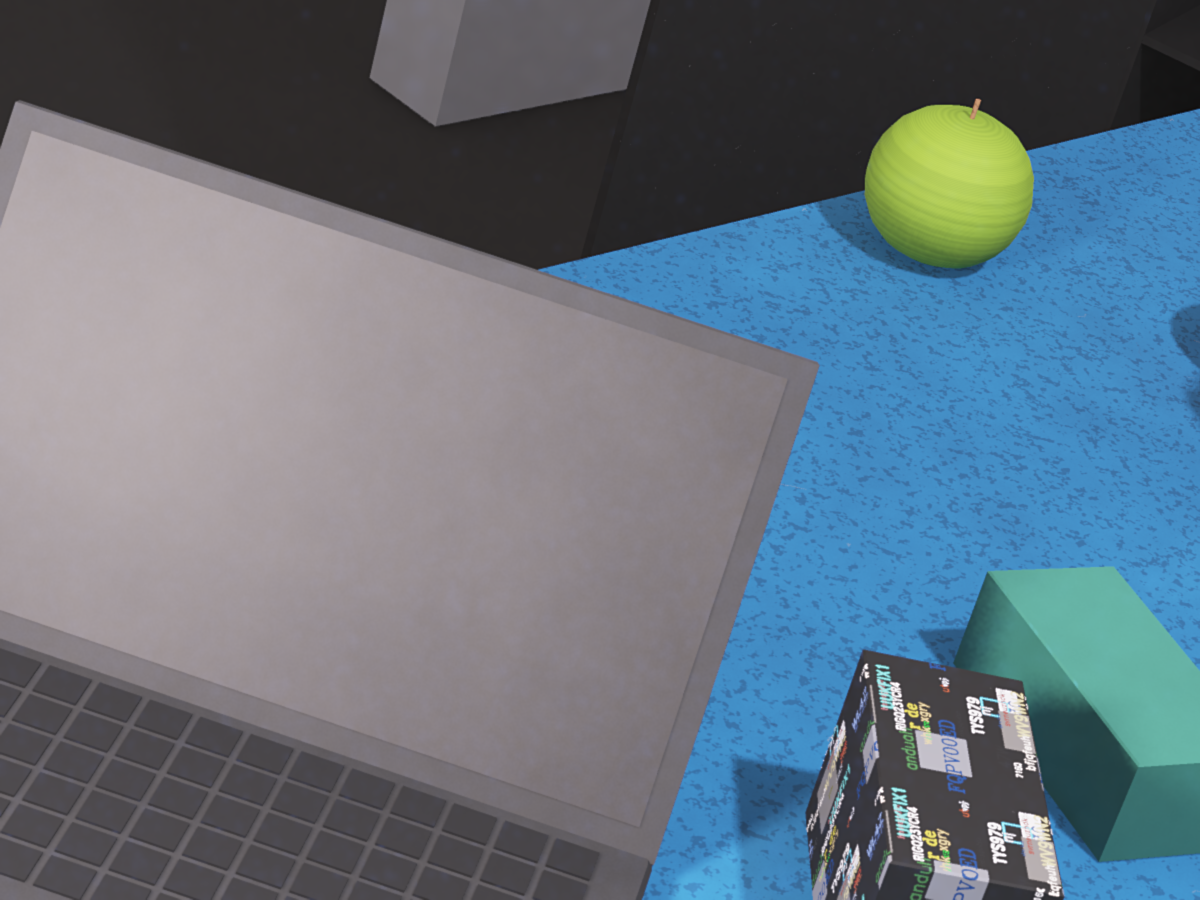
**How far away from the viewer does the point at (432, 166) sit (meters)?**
3.47

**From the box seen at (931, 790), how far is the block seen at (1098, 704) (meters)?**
0.15

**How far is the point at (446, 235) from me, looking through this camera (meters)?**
3.35

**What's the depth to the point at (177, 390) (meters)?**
1.12

